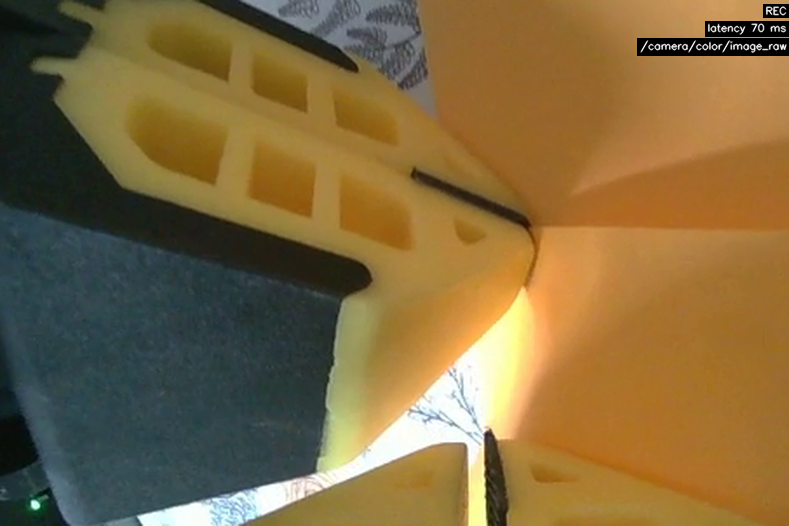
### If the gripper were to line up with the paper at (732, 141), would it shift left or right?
Right.

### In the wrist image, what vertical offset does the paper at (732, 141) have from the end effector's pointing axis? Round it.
0.05m up.

